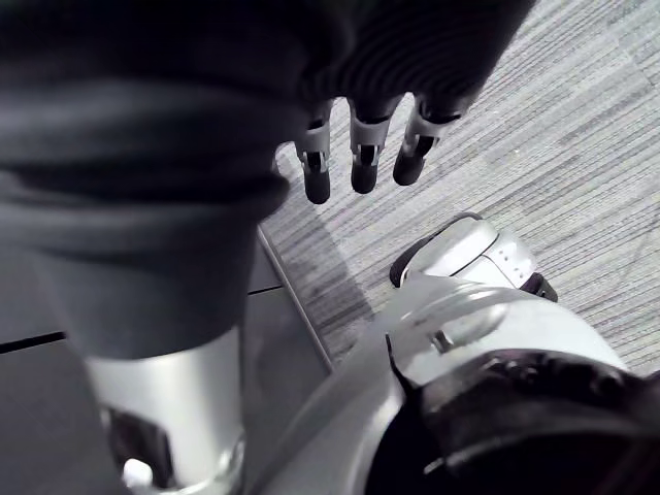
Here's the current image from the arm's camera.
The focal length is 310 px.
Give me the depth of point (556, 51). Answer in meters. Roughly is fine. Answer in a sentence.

Measured from the camera, point (556, 51) is 0.46 meters away.

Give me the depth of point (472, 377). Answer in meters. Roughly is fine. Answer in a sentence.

Measured from the camera, point (472, 377) is 0.12 meters away.

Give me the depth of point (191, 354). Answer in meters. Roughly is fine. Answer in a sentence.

Measured from the camera, point (191, 354) is 0.07 meters away.

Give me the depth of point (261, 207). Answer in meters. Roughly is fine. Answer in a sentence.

Measured from the camera, point (261, 207) is 0.06 meters away.

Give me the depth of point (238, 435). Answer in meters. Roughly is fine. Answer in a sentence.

Measured from the camera, point (238, 435) is 0.08 meters away.

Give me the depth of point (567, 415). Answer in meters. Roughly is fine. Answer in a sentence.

Measured from the camera, point (567, 415) is 0.10 meters away.

